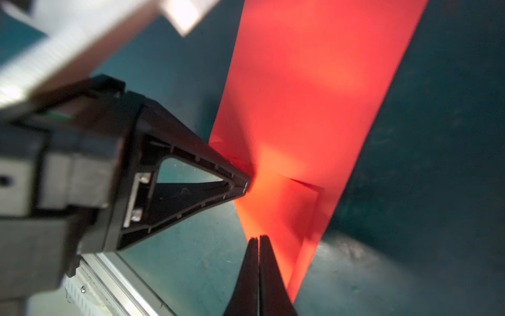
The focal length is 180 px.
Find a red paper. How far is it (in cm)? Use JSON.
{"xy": [318, 54], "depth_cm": 10.4}
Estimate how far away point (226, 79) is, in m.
0.132
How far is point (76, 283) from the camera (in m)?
0.278
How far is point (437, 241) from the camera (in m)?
0.090
